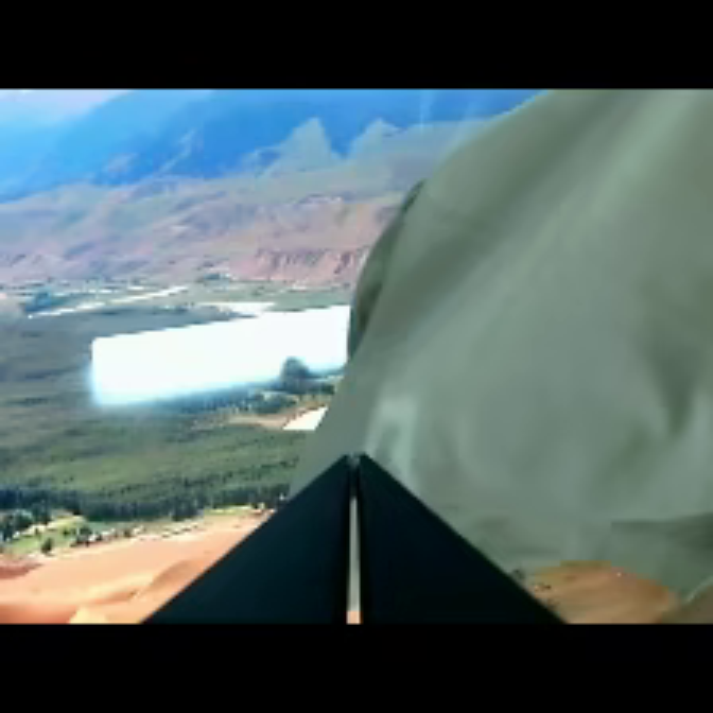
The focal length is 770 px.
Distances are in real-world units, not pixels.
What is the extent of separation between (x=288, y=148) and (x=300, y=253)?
4.50 inches

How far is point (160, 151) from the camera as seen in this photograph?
27.57 inches

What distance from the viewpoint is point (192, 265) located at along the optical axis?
67.3cm

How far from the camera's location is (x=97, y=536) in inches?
22.32

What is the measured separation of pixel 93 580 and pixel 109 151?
14.67 inches

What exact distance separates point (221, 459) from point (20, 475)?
0.15 metres

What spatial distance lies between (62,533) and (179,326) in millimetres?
193

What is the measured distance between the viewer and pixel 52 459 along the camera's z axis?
0.58 meters

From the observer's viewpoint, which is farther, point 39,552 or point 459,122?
point 459,122

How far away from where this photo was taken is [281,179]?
73.4cm

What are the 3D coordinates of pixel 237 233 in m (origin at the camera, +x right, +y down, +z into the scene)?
(-0.088, -0.123, 0.699)

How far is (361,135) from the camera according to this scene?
2.568 ft

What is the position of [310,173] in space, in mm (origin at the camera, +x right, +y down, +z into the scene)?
(-22, -191, 747)

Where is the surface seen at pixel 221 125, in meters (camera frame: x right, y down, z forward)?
(-0.107, -0.233, 0.731)

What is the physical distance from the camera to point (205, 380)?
640mm

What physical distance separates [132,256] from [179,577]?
0.27 meters

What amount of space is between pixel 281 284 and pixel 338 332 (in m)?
0.07

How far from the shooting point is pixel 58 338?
61.1 centimetres

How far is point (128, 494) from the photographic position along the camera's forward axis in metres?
0.58
